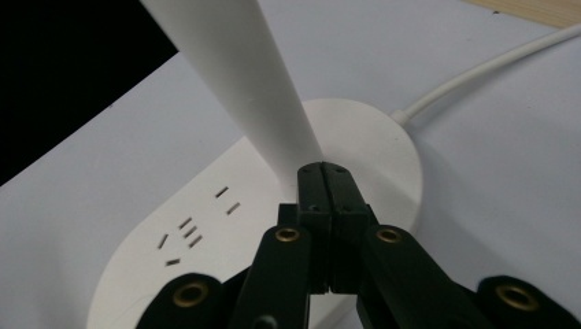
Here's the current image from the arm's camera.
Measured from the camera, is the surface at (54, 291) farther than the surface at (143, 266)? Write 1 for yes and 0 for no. 1
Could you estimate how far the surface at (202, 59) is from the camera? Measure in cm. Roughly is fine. 7 centimeters.
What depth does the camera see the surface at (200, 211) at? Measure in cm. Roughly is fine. 15 centimeters.
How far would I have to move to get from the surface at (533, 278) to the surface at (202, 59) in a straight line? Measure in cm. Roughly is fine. 15 centimeters.
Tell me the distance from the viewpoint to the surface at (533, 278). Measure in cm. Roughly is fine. 12 centimeters.
